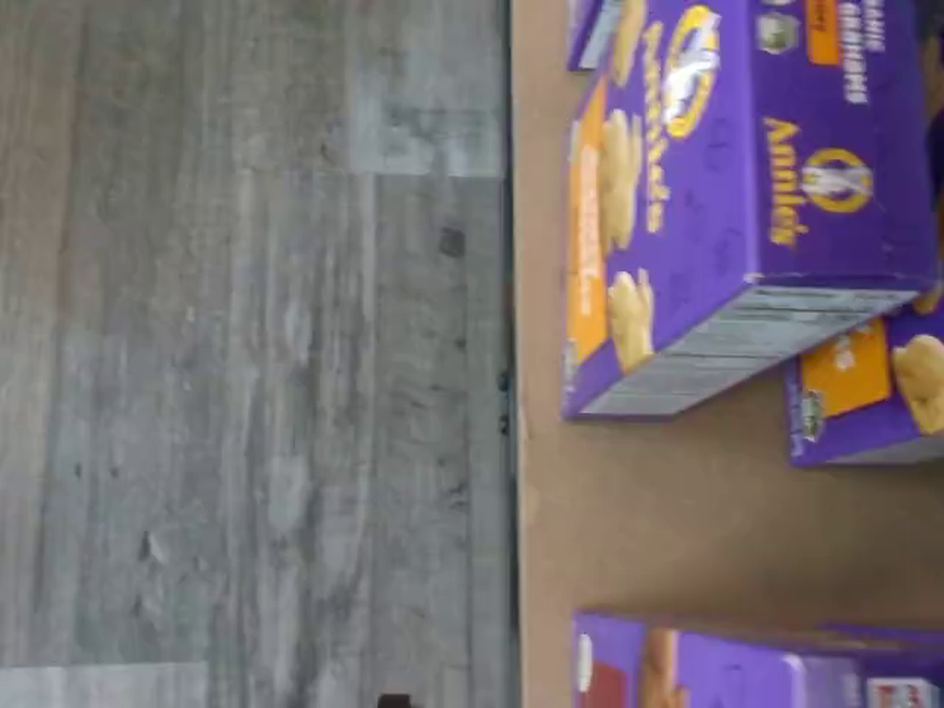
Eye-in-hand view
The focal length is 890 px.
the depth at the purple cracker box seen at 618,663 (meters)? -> 0.301
